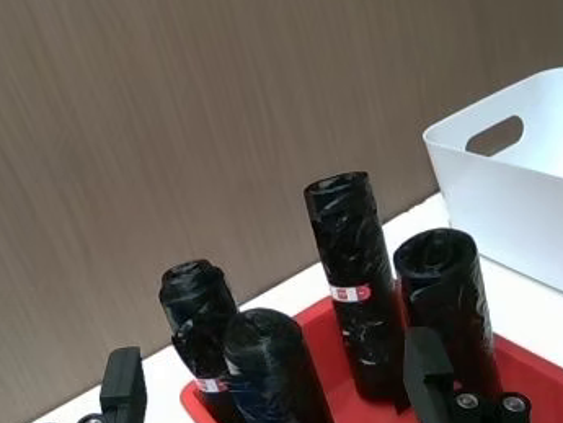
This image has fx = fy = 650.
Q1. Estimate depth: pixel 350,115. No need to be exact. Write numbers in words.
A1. Six hundred fifty-seven millimetres.

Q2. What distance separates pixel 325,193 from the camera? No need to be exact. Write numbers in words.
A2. Four hundred twenty-eight millimetres.

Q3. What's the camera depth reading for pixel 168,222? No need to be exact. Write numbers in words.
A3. Five hundred eighty-nine millimetres.

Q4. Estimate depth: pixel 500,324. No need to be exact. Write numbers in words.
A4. Five hundred twenty-five millimetres.

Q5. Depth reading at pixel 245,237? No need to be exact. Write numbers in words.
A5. Six hundred thirty-four millimetres.

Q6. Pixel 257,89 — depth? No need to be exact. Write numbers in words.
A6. Five hundred ninety-seven millimetres.

